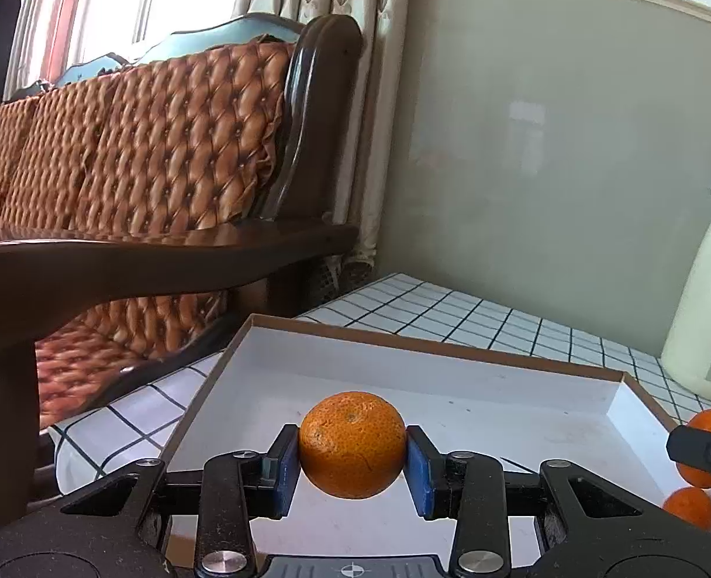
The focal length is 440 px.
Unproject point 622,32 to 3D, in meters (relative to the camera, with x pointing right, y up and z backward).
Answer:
(0.399, 0.401, -0.487)

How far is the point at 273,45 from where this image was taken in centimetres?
58.6

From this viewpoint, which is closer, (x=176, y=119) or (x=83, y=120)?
(x=176, y=119)

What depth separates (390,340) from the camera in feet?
1.093

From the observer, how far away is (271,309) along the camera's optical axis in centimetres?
56.9

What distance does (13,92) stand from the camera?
3.921 feet

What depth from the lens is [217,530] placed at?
0.213ft

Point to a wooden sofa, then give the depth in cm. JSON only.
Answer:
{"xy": [118, 172], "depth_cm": 69.8}

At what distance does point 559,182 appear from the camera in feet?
1.924

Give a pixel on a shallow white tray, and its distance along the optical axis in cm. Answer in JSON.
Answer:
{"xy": [470, 388], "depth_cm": 33.6}

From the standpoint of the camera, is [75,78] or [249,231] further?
[75,78]

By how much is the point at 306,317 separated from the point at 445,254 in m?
0.314

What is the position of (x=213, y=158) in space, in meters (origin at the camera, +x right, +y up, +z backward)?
(-0.206, 0.193, -0.599)

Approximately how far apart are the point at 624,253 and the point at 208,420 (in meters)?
0.594

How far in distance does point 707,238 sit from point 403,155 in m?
0.477

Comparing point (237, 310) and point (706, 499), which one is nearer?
point (706, 499)

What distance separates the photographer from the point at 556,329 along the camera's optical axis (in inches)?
21.93

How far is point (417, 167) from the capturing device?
68.4 centimetres

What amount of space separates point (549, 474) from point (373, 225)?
0.637m
